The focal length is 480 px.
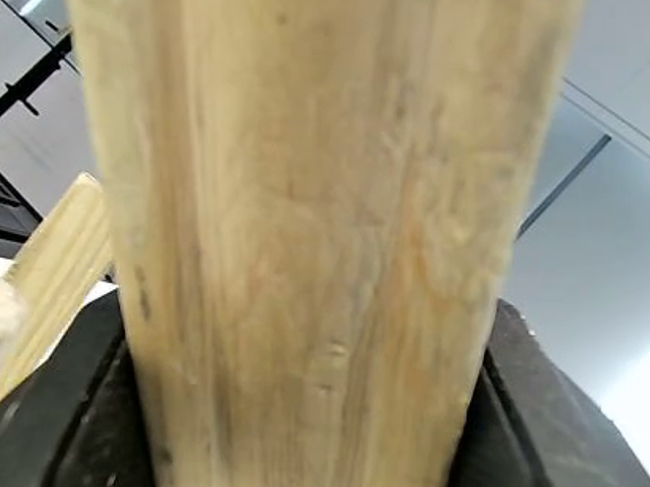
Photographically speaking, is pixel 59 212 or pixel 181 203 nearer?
pixel 181 203

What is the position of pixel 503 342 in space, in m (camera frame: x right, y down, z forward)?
(0.025, 0.014, 0.067)

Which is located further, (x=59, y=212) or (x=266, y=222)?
(x=59, y=212)

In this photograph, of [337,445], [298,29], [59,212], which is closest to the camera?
[298,29]

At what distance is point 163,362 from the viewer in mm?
63

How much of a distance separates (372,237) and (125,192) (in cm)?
3.0

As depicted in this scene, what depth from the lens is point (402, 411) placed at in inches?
2.51

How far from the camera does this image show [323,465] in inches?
2.68

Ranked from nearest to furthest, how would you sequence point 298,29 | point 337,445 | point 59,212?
1. point 298,29
2. point 337,445
3. point 59,212

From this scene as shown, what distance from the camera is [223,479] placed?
0.233ft

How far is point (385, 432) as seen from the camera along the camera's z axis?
65 mm

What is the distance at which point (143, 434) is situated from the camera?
6.9 cm

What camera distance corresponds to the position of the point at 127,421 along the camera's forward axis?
65mm

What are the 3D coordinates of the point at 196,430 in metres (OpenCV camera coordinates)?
(-0.018, 0.026, 0.067)

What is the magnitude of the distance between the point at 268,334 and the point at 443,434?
0.03 metres

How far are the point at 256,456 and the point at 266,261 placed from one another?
3.1 cm

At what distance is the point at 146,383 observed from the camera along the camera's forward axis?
65 mm

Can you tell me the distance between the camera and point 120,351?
6.4cm

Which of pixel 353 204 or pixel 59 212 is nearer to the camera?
pixel 353 204

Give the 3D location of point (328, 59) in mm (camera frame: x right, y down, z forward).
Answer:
(0, -18, 47)
